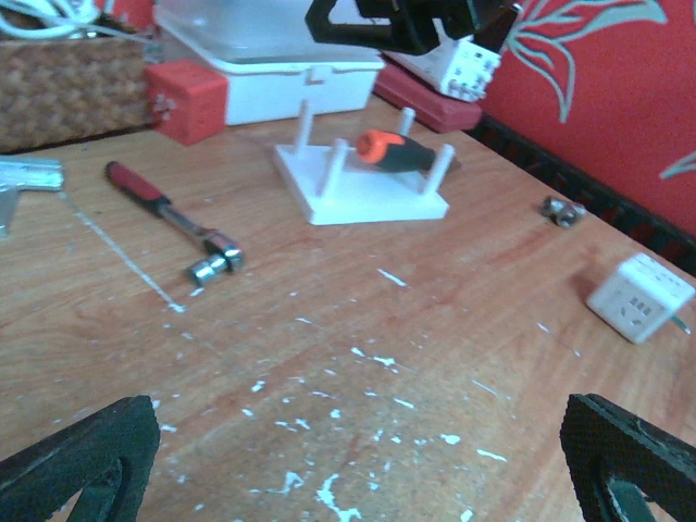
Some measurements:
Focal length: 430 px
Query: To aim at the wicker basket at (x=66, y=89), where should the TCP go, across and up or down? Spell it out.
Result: Two hundred thirty-seven millimetres left / fifty-four millimetres up
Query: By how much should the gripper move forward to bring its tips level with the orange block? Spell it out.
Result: Three hundred forty-nine millimetres
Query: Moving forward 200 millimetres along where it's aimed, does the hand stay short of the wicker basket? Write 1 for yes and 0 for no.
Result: 1
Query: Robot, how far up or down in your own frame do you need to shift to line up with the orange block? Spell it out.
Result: Forty-eight millimetres up
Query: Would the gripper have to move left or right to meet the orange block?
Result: Left
